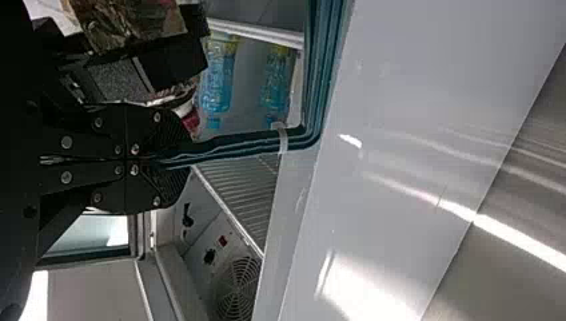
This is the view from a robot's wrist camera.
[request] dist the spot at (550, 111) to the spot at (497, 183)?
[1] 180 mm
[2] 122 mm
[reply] [2]
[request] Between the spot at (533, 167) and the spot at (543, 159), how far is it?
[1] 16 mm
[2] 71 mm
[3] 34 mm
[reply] [1]
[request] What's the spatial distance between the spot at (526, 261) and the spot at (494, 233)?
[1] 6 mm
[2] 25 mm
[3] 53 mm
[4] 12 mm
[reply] [3]
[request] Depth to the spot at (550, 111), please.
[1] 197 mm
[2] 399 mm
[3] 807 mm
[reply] [2]
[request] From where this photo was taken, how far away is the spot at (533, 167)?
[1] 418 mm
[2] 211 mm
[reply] [1]
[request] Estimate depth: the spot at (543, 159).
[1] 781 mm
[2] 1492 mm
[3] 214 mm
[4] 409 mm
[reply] [4]
